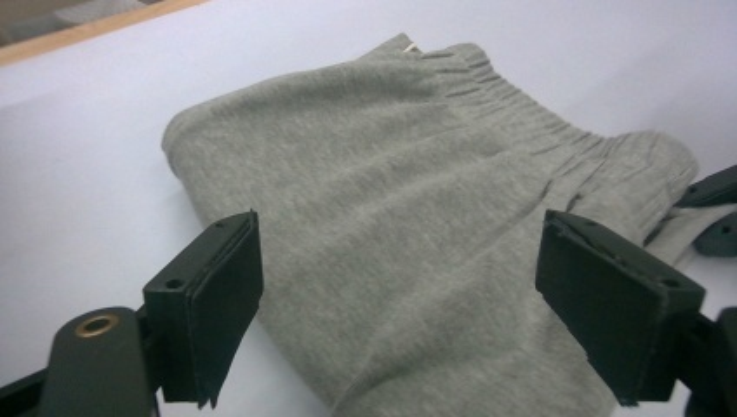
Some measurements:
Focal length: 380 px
How much more remote from the camera is the surface at x=619, y=51 than the surface at x=294, y=332?

approx. 0.15 m

Give me the depth of the surface at x=433, y=86.

approx. 0.23 m

Check which of the surface at x=645, y=341 and the surface at x=464, y=268 is farther from the camera.

the surface at x=464, y=268

distance camera the surface at x=383, y=339

approx. 0.14 m

Depth reading at the surface at x=683, y=44?

approx. 0.29 m

How far are the surface at x=433, y=86 and the surface at x=294, y=332 from each other?

approx. 0.17 m

What's the 3D distance the surface at x=464, y=268 to the surface at x=383, y=339?

approx. 0.05 m

